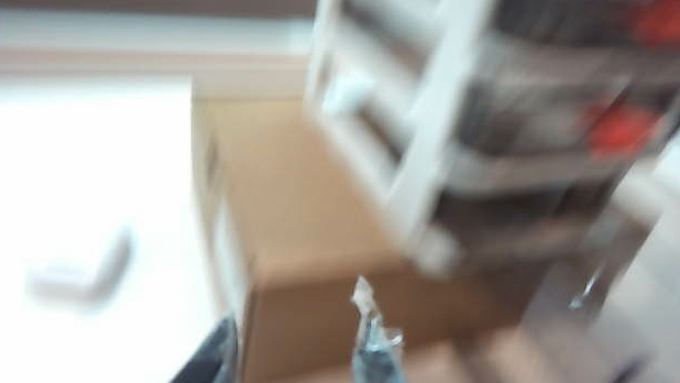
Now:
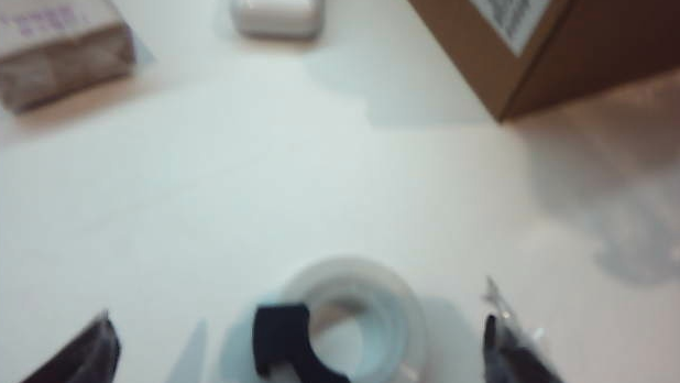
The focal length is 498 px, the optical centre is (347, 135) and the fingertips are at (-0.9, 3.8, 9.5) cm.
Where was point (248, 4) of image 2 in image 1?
[43, 280]
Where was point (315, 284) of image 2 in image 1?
out of view
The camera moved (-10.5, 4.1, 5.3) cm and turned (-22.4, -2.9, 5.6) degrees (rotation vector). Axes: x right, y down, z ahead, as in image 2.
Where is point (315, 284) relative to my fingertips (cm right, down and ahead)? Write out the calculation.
In image 1: out of view, so can't triangulate
Depth ≈ 15.7 cm
Right of the camera = (x - centre x) · depth / focal length = (315 - 347) · 15.7 / 498 = -1.0 cm
Down from the camera = (y - centre y) · depth / focal length = (284 - 135) · 15.7 / 498 = 4.7 cm
From the fingertips = (right, down, depth) - fingertips = (-1.0, 4.7, 15.7) - (-0.9, 3.8, 9.5) = (-0.1, 0.9, 6.2) cm
Is that point where the fingertips would close? no
